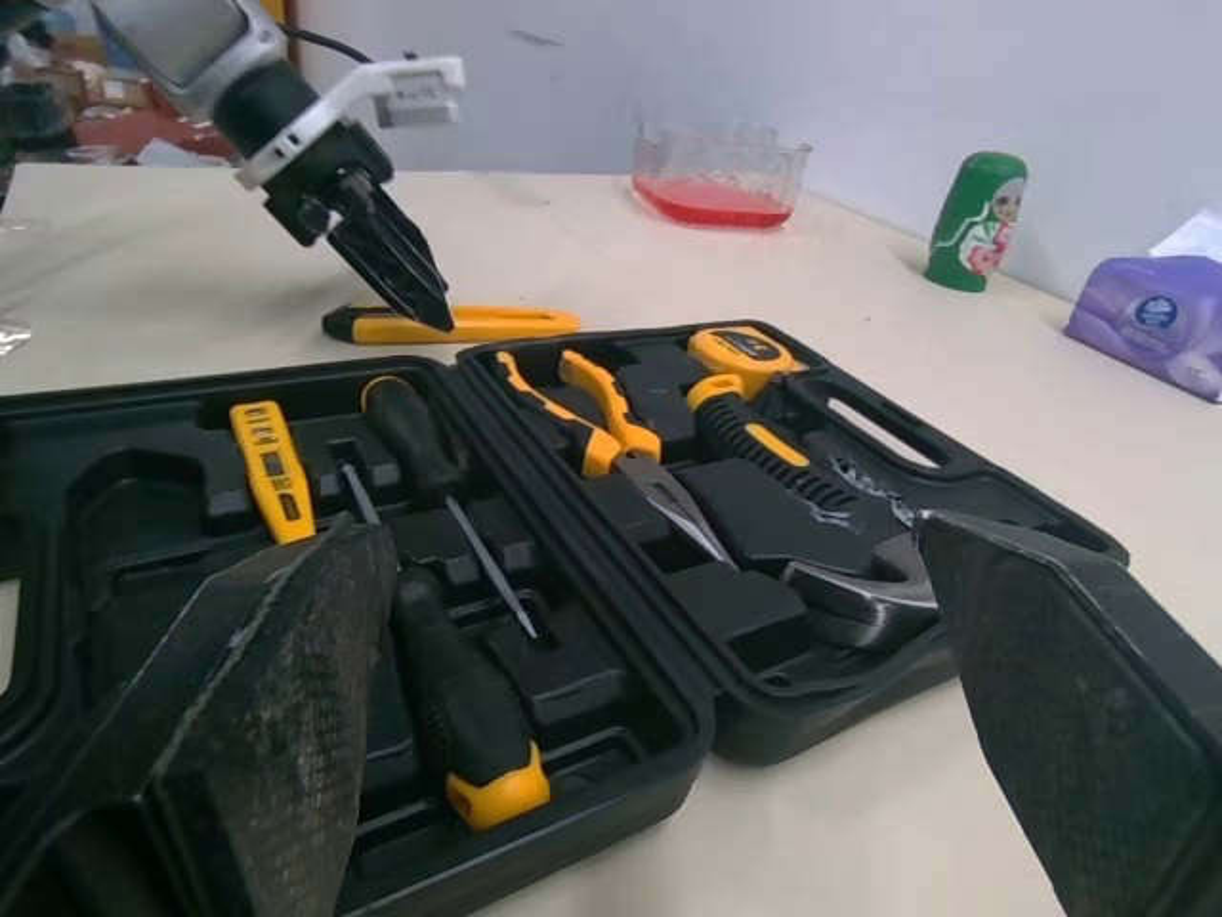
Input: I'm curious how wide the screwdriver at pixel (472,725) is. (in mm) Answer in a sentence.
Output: It measures about 23 mm.
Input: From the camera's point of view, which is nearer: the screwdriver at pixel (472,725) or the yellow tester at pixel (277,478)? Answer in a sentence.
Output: That would be the screwdriver.
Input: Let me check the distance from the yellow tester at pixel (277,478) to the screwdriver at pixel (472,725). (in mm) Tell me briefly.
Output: ~130 mm
